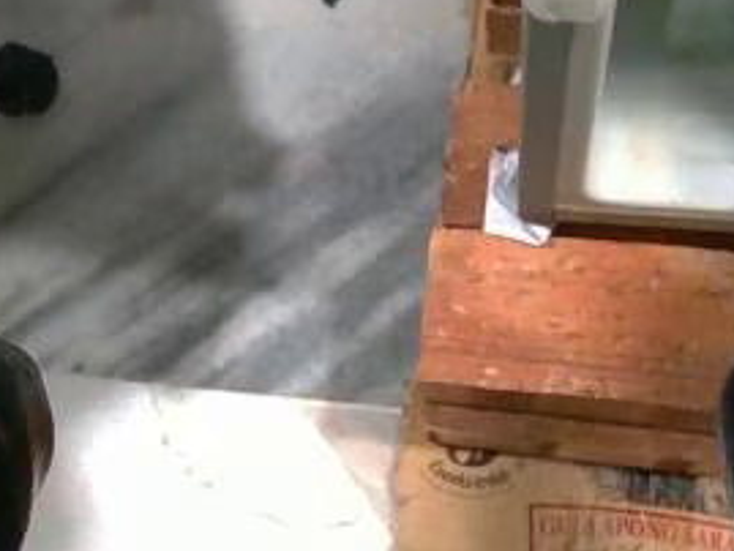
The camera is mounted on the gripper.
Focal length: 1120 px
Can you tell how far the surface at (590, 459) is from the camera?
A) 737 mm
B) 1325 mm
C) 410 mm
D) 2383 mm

A)

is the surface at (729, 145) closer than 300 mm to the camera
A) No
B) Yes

A)

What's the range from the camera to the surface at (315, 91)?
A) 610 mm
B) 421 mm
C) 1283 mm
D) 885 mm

D)

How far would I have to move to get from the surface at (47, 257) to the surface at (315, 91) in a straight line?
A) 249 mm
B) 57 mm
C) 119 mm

A)

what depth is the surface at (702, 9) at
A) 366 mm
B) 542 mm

B)

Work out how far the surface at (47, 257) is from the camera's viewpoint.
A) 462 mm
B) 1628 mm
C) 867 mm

C)

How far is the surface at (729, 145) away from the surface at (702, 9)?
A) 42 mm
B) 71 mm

B)

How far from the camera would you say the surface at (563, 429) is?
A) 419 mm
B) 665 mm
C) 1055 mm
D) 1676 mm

B)

